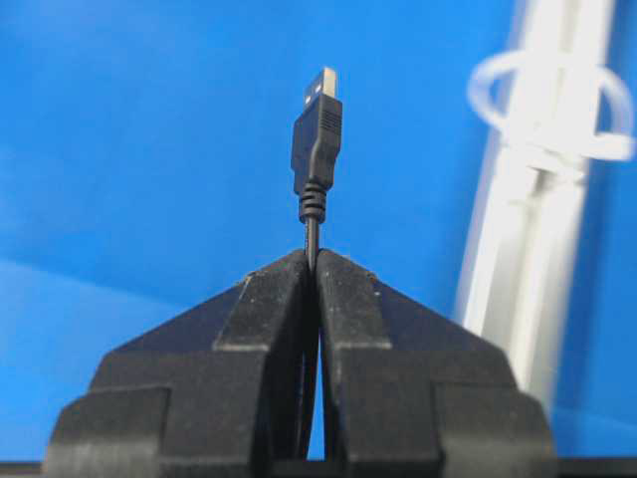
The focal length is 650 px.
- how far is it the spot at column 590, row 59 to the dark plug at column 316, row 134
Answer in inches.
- 5.8 in.
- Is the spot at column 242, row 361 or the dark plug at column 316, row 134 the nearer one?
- The spot at column 242, row 361.
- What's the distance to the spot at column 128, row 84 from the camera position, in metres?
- 0.278 m.
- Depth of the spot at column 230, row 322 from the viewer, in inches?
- 3.8 in.
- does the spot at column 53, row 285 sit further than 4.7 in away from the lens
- Yes.
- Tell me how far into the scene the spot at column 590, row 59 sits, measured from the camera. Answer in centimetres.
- 25.1 cm.
